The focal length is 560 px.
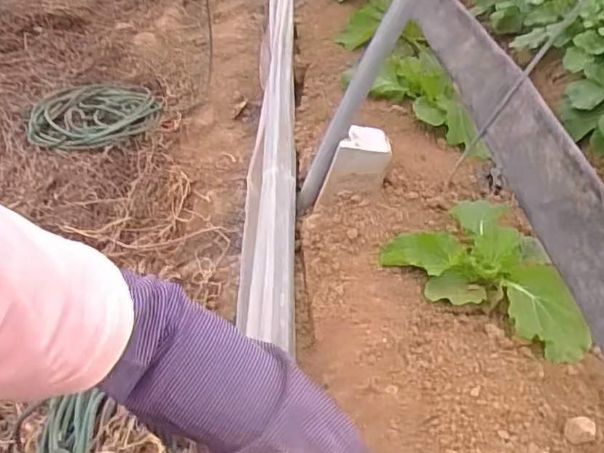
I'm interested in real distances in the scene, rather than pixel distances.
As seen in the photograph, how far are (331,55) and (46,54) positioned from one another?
0.935m

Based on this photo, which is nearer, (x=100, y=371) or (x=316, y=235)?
(x=100, y=371)

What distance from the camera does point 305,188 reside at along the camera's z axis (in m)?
0.980

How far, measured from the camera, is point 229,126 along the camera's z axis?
1487 millimetres

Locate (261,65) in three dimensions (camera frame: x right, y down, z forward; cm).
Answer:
(-12.0, -48.1, 167.9)

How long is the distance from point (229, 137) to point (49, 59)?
0.692 meters

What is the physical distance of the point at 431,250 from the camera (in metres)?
0.780

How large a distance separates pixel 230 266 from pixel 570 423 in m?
0.606

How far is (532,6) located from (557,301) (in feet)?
4.670

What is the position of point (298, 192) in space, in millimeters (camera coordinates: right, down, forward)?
(-6, -60, 990)

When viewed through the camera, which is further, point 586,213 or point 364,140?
point 364,140

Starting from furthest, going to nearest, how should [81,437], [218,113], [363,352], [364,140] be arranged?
[218,113] → [364,140] → [81,437] → [363,352]

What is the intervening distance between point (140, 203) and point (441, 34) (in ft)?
2.385

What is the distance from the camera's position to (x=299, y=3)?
63.31 inches

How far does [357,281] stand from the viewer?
0.773 metres

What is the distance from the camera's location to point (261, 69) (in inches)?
65.36

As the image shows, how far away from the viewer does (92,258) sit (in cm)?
33.3

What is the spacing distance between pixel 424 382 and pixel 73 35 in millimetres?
1696

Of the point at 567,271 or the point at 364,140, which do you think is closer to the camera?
the point at 567,271

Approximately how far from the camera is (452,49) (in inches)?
43.94

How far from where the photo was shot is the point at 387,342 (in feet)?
2.268

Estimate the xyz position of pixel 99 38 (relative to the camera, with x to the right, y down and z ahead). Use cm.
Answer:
(-67.3, -62.6, 186.3)

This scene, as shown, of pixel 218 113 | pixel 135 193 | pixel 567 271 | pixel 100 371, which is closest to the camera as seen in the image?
pixel 100 371
